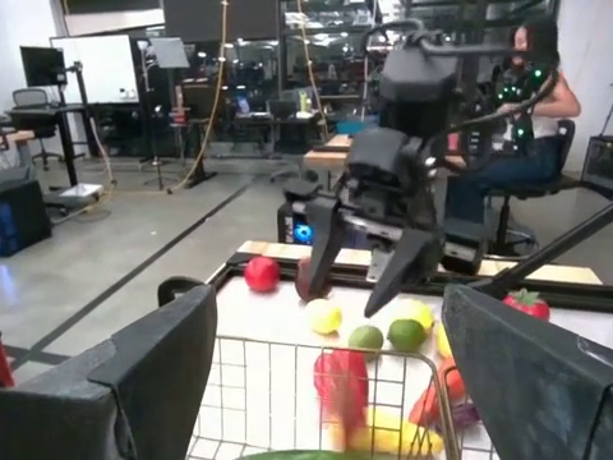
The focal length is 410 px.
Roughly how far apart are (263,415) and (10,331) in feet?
7.056

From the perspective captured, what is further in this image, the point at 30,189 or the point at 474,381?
the point at 30,189

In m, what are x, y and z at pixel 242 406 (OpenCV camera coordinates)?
(-0.084, 0.228, 0.528)

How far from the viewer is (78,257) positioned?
2871mm

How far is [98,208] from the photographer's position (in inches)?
152.36

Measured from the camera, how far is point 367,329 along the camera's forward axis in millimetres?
611

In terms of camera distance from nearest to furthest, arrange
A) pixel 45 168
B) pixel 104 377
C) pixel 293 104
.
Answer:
1. pixel 104 377
2. pixel 293 104
3. pixel 45 168

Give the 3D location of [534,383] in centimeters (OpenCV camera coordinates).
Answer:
(4.0, 2.7, 7.3)

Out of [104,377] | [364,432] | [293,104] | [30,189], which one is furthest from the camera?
[293,104]

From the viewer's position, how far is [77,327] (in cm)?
209.0

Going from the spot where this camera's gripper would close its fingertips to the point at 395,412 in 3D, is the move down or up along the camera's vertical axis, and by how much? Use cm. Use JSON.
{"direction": "down", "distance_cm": 20.7}

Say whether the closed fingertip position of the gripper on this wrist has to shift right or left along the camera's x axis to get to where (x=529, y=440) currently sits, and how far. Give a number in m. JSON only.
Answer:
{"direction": "right", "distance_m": 0.034}

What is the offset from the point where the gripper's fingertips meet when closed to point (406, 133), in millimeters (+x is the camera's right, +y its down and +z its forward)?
(75, -98, 229)

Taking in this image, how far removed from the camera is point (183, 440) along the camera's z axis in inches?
3.20

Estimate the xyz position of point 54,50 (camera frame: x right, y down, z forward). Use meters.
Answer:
(-2.127, -1.512, 3.387)

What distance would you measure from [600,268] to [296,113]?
2550 millimetres

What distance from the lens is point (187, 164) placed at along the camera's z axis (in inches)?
190.68

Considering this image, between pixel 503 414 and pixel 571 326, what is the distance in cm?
73.2

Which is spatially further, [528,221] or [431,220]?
[528,221]

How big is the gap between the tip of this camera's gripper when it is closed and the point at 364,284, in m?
0.701

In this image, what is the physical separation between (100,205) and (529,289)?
4.056 metres

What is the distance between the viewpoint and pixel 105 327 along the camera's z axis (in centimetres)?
209.0

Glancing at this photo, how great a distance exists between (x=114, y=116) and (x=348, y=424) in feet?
16.964

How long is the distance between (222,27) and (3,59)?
88.13 inches

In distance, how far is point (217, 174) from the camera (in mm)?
5002

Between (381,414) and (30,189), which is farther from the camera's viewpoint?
(30,189)

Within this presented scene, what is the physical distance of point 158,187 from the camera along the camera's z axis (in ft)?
14.542
